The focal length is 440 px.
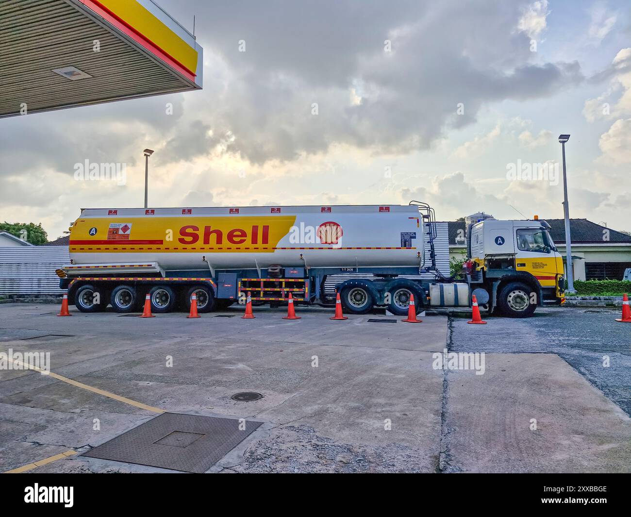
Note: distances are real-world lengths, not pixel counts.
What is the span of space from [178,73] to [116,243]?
8.60 m

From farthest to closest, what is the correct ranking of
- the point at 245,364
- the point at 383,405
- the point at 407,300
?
the point at 407,300 → the point at 245,364 → the point at 383,405

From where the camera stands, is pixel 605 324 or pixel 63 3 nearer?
pixel 63 3

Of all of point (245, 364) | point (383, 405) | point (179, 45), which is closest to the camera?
point (383, 405)

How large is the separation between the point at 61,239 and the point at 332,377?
41.1 meters

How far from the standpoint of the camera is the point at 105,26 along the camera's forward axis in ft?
26.2

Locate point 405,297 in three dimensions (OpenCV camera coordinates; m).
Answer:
(3.11, 1.34, 15.01)

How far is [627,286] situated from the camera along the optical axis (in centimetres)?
1966

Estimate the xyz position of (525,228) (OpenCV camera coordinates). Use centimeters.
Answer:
(680, -97, 1405)

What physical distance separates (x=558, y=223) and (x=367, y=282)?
22.6 metres

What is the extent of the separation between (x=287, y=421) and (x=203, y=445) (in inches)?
37.7

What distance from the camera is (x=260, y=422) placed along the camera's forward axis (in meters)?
4.51

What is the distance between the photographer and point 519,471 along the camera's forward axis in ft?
10.9

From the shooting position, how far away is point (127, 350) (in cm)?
841

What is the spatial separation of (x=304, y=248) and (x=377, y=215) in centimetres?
284

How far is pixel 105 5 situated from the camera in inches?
306

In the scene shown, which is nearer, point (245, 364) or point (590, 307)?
point (245, 364)

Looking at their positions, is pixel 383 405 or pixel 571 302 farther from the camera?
pixel 571 302

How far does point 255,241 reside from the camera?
15742 millimetres

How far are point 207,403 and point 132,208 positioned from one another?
44.2 ft

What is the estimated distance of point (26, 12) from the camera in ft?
25.0

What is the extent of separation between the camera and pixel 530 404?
16.2ft

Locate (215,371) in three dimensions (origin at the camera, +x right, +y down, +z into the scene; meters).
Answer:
(-1.55, 1.75, 6.77)
